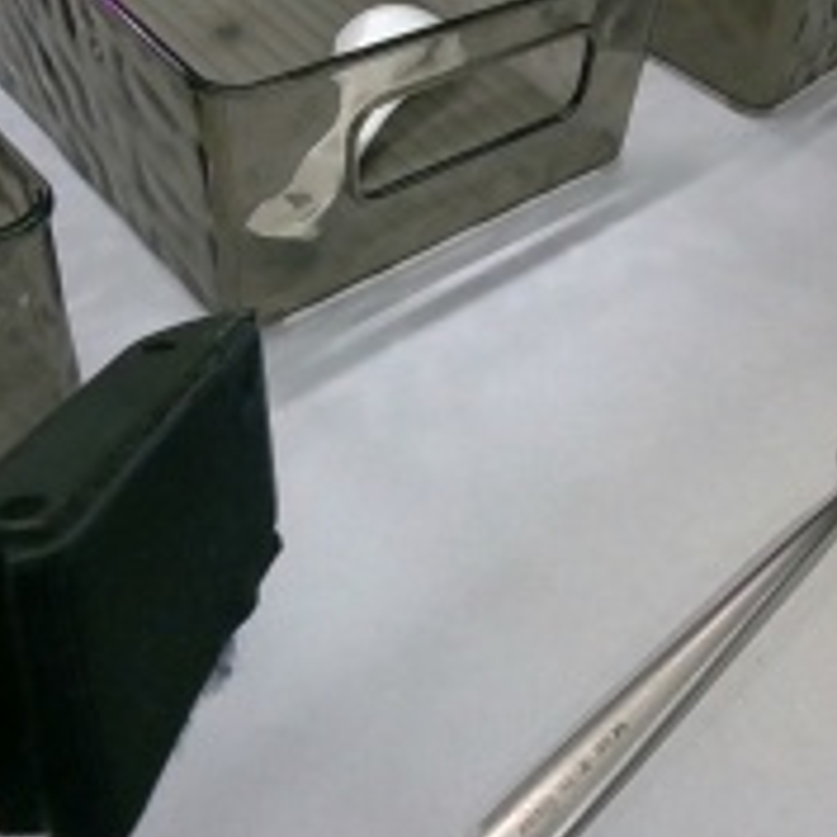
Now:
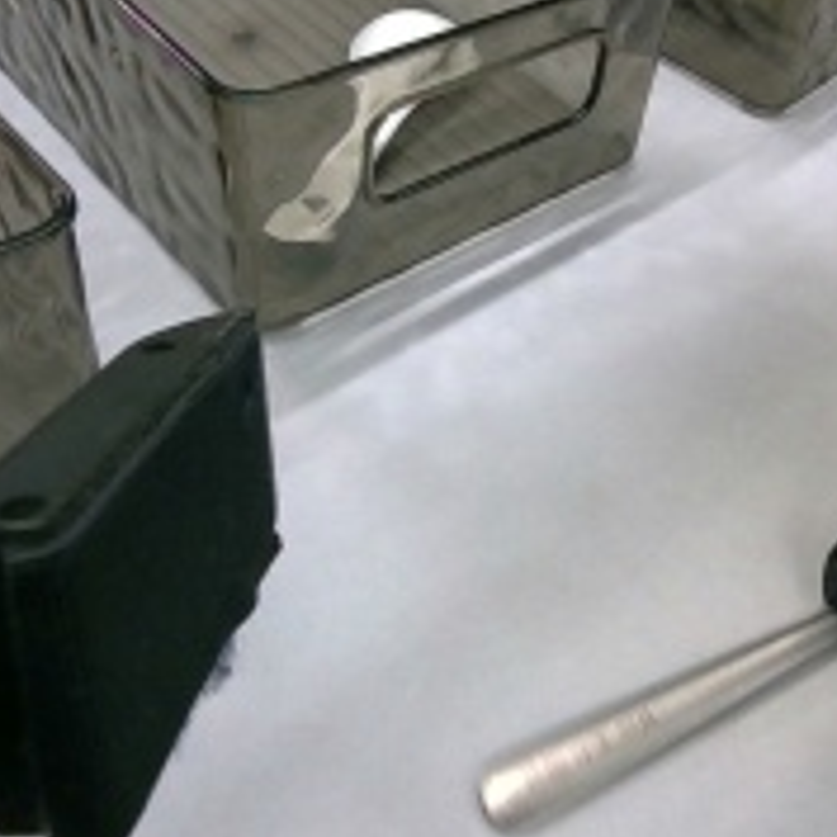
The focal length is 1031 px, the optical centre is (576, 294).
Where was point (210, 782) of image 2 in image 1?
[189, 787]
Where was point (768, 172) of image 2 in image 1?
[756, 170]
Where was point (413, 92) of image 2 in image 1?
[398, 87]
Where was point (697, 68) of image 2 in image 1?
[684, 65]
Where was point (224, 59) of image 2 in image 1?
[207, 53]
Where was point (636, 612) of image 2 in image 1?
[621, 614]
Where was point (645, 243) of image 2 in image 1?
[632, 241]
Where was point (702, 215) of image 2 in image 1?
[689, 213]
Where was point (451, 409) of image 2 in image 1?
[435, 408]
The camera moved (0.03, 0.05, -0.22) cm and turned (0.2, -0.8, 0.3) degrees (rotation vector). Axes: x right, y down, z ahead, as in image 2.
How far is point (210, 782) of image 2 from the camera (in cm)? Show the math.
Match in image 1: (189, 787)
Lens distortion: small
Corrected for the turn = (189, 787) rotated by (-0.2, 0.8, -0.3) degrees = (207, 791)
Parallax in y = 791 − 782 = 9 px, too small to triangulate
Depth by eye ≈ 19.1 cm
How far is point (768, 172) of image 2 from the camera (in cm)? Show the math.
Match in image 1: (756, 170)
Lens distortion: small
Corrected for the turn = (756, 170) rotated by (-0.2, 0.8, -0.3) degrees = (770, 172)
Parallax in x = 770 − 768 = 2 px, too small to triangulate
Depth by eye ≈ 36.1 cm
